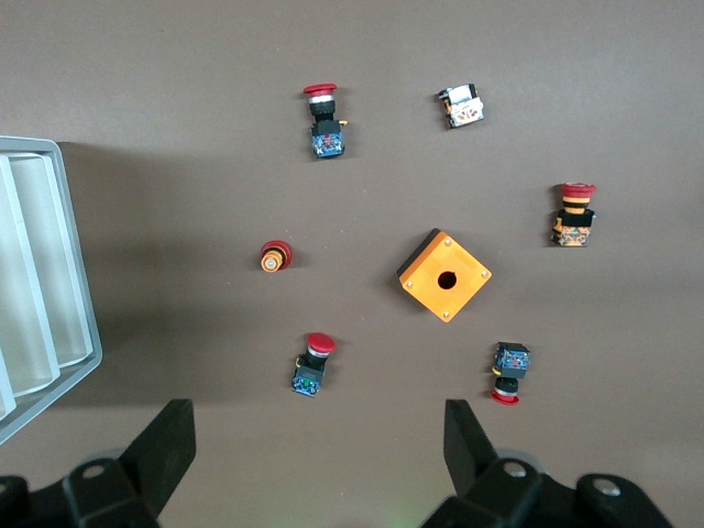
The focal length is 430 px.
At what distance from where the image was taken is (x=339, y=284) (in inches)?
21.51

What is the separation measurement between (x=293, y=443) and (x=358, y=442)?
0.302ft

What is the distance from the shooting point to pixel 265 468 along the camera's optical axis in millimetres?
612

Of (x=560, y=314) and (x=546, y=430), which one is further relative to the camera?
(x=546, y=430)

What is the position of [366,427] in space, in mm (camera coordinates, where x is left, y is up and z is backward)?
(-16, -223, -599)

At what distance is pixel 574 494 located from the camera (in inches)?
4.04

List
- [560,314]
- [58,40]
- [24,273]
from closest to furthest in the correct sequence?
1. [24,273]
2. [58,40]
3. [560,314]

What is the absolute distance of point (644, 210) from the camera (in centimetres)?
53.1

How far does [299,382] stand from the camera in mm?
548

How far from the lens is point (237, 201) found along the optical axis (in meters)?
0.518

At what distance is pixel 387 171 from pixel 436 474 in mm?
440

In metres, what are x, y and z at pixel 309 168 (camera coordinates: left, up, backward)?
(0.055, 0.120, -0.510)

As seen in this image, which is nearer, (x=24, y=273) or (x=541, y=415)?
(x=24, y=273)

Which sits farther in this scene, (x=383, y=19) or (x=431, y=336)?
(x=431, y=336)

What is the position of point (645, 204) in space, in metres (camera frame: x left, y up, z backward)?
(-0.363, 0.081, -0.529)

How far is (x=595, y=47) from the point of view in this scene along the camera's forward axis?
0.484 meters

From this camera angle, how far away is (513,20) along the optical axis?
475 mm

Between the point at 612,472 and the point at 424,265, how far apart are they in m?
0.456

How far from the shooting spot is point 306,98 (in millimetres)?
490

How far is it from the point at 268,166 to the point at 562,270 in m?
0.393

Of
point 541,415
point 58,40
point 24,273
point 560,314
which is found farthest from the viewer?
point 541,415

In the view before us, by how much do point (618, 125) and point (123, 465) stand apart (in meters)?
0.589

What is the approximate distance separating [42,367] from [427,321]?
45.0cm
